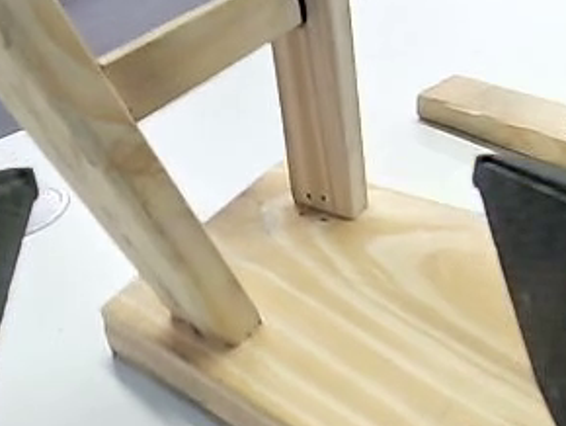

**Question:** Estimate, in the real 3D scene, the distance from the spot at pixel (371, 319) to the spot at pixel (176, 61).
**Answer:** Approx. 5.1 inches.

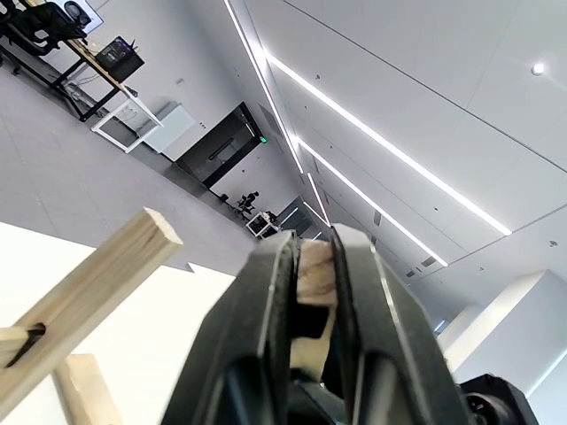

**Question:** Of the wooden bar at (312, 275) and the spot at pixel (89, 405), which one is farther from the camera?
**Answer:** The spot at pixel (89, 405).

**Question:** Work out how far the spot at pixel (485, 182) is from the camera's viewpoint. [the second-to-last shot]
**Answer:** Approx. 3.9 inches.

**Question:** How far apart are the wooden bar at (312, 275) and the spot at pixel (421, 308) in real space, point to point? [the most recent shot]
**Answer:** Approx. 1.2 inches.

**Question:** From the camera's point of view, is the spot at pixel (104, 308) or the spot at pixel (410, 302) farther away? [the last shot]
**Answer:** The spot at pixel (104, 308).

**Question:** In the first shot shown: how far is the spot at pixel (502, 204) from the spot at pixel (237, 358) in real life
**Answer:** Approx. 6.4 inches.

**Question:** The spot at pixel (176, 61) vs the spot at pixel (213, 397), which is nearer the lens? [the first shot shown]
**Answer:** The spot at pixel (176, 61).

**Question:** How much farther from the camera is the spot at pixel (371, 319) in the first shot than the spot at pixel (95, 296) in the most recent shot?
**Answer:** 2.6 inches.

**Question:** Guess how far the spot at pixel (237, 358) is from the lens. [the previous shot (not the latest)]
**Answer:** Approx. 9.3 inches.

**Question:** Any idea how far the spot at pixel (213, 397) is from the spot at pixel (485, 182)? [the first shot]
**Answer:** Approx. 6.7 inches.

